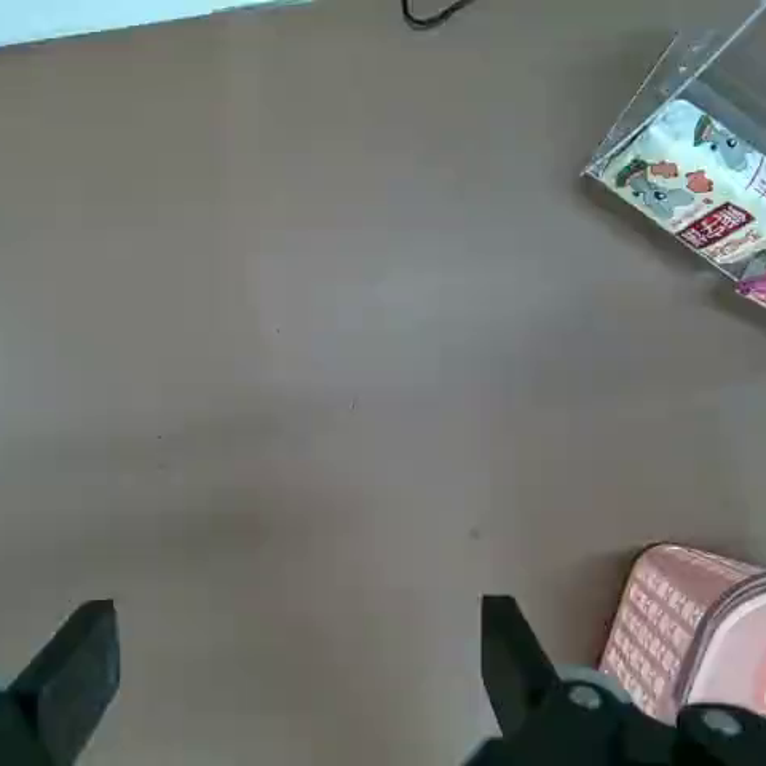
| Euclidean distance to the pink basket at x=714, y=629 from fingertips | 429 mm |
